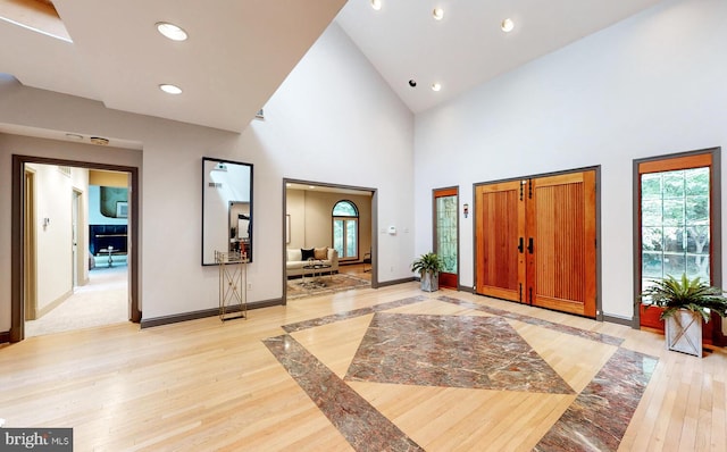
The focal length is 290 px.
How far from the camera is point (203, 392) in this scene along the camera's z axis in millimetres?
2348

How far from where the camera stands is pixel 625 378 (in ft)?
8.38

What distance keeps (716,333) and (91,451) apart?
5.83 metres

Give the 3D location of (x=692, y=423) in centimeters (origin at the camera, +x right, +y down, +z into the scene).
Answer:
(226, 135, 197)

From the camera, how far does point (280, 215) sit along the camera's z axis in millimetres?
4961

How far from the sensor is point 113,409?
7.00 feet

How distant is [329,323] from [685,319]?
4.05 metres

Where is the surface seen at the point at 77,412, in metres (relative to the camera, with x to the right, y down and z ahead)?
(-2.08, 1.36, 2.09)

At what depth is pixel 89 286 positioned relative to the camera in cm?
636

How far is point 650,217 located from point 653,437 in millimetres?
3103

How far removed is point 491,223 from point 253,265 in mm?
4355

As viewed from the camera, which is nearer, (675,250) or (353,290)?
(675,250)

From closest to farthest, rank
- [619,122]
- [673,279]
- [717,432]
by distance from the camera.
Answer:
[717,432] → [673,279] → [619,122]

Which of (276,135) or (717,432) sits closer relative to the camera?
(717,432)

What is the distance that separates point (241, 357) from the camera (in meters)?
2.98

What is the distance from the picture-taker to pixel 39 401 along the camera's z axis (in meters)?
2.22

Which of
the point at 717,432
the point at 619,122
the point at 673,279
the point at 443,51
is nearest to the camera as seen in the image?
the point at 717,432

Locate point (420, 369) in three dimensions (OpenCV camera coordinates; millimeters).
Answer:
(548, 1373, 2742)

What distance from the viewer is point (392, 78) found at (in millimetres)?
6484

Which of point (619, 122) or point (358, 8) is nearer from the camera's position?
point (619, 122)

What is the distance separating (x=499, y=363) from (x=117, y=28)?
13.8ft

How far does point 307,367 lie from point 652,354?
3606 mm

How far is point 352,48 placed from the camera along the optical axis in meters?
6.10
